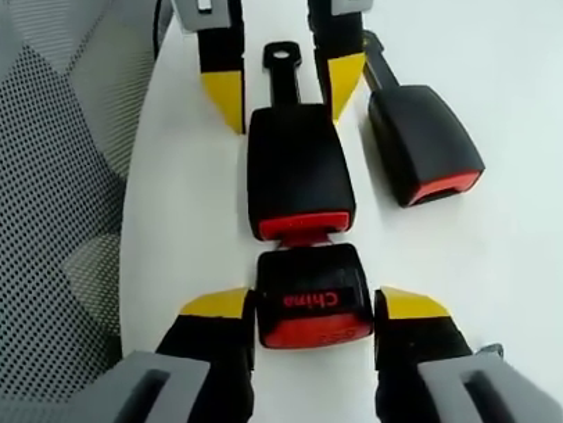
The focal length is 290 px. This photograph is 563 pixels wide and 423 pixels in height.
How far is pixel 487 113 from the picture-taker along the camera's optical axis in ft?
0.652

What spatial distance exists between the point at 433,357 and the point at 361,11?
151 millimetres

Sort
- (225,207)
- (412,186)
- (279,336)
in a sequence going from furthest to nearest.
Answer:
1. (225,207)
2. (412,186)
3. (279,336)

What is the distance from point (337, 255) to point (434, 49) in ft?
0.760

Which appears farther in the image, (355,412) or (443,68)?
(443,68)

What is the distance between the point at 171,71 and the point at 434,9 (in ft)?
0.983

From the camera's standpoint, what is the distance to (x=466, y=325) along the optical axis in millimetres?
141

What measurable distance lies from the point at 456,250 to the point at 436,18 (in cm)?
25.9

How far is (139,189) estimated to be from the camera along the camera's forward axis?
181 mm

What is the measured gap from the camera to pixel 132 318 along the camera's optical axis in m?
0.151

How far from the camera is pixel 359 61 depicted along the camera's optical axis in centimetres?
14.2

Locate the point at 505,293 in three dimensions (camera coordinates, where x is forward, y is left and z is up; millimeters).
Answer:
(145, -141, -59)

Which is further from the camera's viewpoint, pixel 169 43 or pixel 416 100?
pixel 169 43

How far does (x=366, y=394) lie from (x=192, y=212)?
0.475 ft

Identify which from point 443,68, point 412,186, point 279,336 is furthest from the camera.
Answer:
point 443,68

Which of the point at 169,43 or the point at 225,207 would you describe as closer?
the point at 225,207

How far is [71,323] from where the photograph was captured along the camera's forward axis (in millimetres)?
140

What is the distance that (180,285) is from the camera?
0.520 feet

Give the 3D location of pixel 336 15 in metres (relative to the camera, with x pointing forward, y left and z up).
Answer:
(0.120, -0.026, 0.095)

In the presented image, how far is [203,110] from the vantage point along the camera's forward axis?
0.204m

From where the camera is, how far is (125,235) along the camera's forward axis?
0.169 m

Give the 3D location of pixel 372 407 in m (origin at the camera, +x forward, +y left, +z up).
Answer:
(0.129, -0.046, -0.108)

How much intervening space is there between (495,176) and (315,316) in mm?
168
